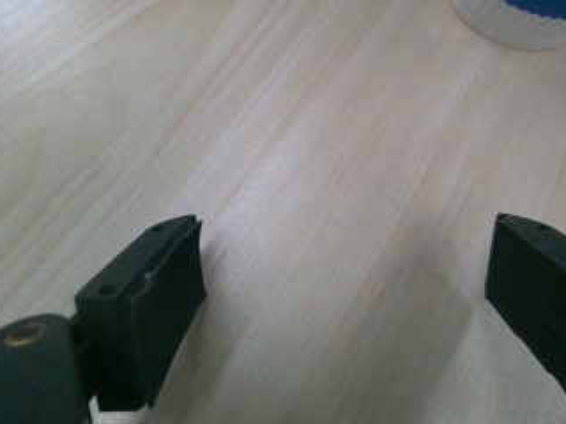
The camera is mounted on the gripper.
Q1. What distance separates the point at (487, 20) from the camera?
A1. 5.5 in

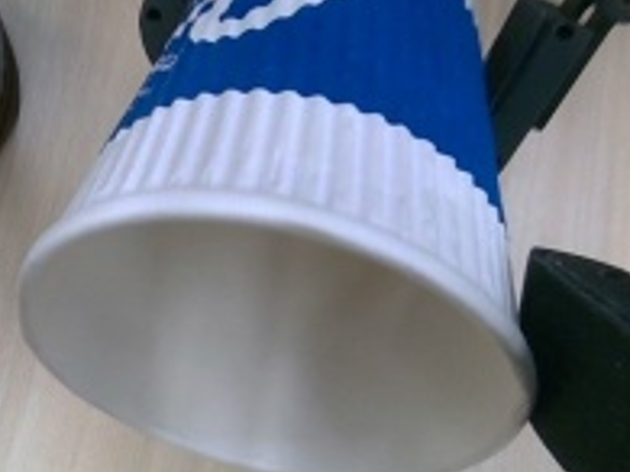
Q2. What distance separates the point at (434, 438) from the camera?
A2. 4.6 in

